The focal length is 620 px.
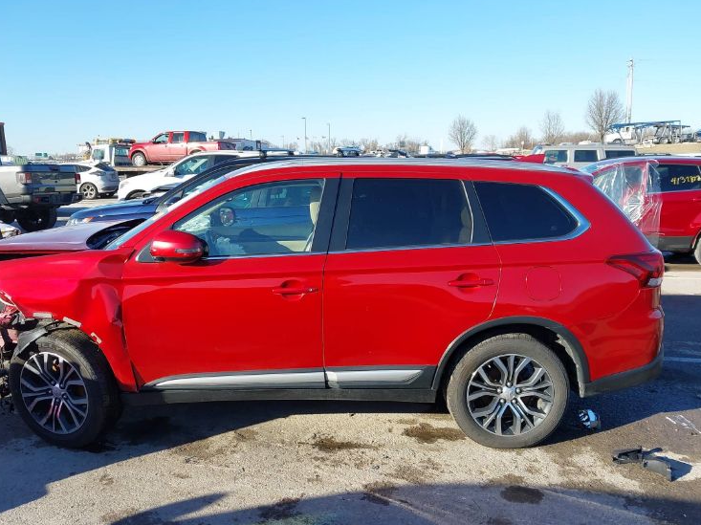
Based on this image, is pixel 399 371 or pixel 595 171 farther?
pixel 595 171

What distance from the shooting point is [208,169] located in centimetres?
843

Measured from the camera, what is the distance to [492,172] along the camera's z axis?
3972 millimetres

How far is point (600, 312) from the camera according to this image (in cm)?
380

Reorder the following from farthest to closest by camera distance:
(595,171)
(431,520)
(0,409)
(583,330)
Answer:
(595,171)
(0,409)
(583,330)
(431,520)

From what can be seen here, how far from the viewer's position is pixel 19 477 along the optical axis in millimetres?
3594

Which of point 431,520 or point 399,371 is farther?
point 399,371

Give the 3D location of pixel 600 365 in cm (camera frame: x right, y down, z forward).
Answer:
(156, 65, 388)

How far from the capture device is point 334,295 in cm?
372

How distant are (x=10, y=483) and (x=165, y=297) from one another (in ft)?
4.59

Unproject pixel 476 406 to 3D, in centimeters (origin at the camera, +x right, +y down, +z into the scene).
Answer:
(82, 94, 402)

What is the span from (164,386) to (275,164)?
5.38 ft

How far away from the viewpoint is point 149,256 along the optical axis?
3.76m

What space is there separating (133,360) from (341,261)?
1.44m

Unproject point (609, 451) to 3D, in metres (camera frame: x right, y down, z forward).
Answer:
(1.67, 1.22, 3.98)

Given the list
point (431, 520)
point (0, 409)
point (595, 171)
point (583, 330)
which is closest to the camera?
point (431, 520)

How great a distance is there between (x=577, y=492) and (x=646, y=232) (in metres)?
7.53

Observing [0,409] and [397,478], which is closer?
[397,478]

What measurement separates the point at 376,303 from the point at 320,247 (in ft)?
1.59

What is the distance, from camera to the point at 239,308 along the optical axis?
3.70 meters

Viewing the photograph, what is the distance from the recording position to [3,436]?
411 cm

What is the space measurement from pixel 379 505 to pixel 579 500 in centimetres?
111

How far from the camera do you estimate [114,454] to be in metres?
3.89
